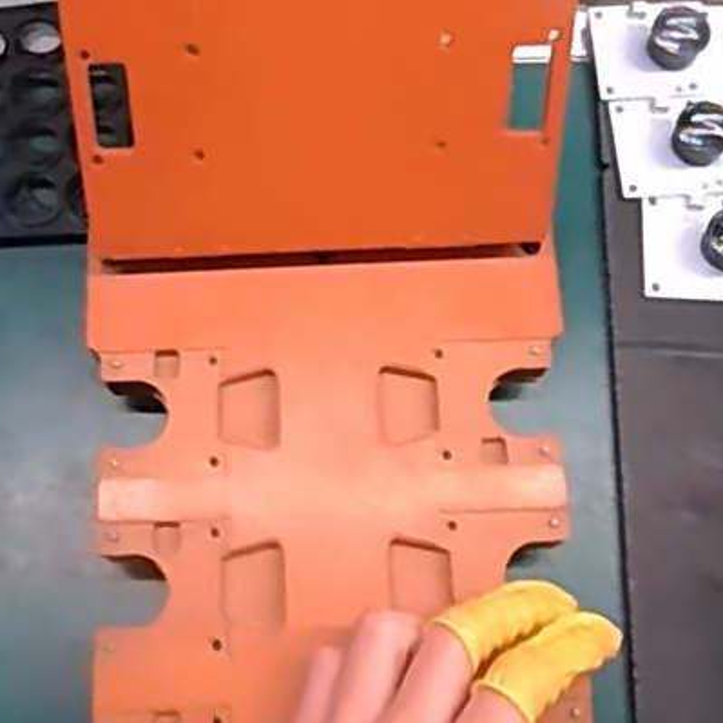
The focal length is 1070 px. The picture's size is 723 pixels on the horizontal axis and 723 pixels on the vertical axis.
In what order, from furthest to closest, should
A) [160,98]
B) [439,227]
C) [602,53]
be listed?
1. [602,53]
2. [439,227]
3. [160,98]

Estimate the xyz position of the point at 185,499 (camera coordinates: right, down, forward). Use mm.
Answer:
(-60, 46, 363)

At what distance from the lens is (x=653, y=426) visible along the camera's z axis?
0.408 metres

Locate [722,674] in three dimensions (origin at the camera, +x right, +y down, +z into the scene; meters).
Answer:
(0.127, 0.111, 0.397)

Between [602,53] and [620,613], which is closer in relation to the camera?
[620,613]

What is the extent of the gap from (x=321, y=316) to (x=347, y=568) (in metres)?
0.088

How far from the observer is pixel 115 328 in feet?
1.227

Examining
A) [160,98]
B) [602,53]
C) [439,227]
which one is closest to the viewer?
[160,98]

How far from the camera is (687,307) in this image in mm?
422

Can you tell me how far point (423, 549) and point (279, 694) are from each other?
2.62 inches

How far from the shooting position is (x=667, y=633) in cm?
39.5

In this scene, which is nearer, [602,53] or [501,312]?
[501,312]

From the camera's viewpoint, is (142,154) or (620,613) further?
(620,613)

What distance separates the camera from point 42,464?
0.399 m

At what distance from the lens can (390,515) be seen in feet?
1.204

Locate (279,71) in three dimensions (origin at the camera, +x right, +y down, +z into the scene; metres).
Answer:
(-0.026, -0.093, 0.337)

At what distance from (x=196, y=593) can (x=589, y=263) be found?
7.81 inches

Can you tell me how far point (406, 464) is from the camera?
37.2cm

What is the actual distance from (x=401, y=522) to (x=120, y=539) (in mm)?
95

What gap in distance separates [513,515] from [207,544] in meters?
0.104

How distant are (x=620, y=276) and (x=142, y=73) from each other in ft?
0.665

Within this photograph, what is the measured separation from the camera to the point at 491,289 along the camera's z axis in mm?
386

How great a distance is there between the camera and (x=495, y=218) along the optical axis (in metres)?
0.371
